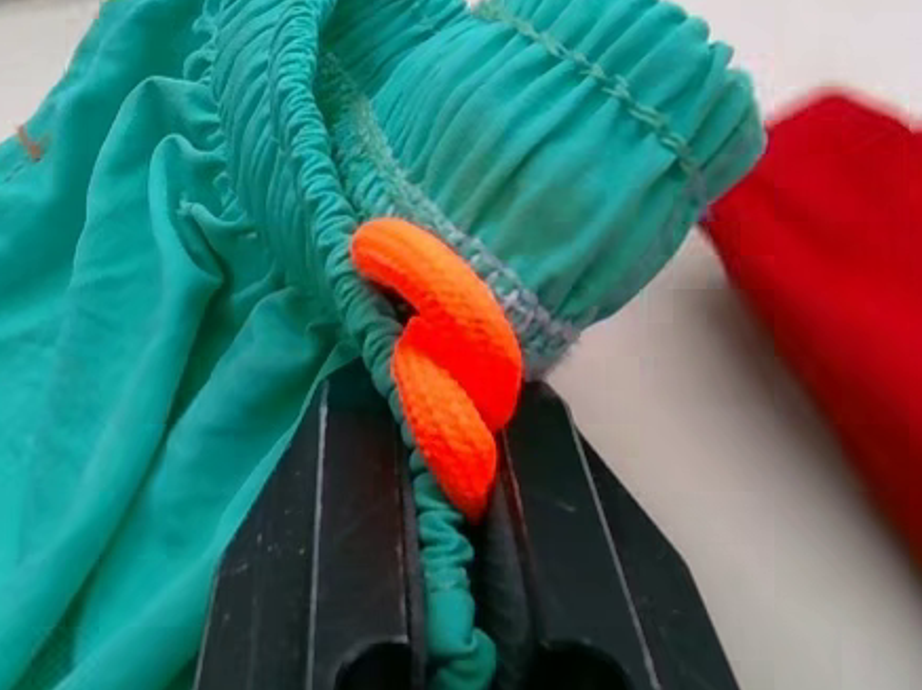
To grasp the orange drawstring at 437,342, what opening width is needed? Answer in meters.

Roughly 0.011 m.

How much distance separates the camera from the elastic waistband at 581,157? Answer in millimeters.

About 76 mm from the camera.

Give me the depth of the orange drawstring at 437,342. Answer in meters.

0.069 m, roughly.

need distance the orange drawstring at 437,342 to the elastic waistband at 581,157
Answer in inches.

Just about 0.9 in.

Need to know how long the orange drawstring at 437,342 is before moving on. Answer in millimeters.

I'd put the orange drawstring at 437,342 at 24 mm.

